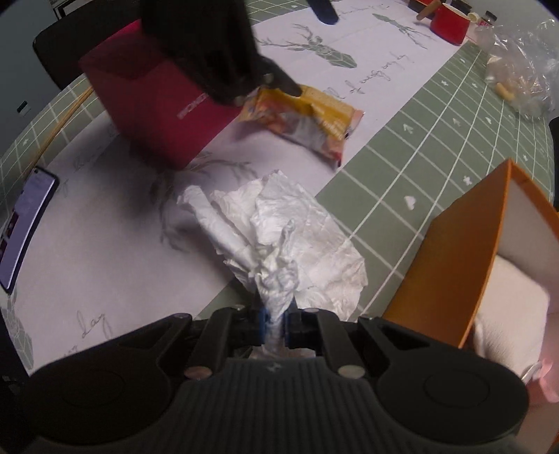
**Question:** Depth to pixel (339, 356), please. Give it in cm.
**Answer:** 6.1 cm

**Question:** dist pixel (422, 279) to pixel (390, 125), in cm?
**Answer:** 19.5 cm

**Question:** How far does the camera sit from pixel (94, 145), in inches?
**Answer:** 10.0 in

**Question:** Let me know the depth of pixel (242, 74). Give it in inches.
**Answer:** 4.9 in

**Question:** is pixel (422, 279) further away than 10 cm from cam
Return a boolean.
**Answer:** true

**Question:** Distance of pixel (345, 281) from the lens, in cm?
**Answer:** 15.4 cm

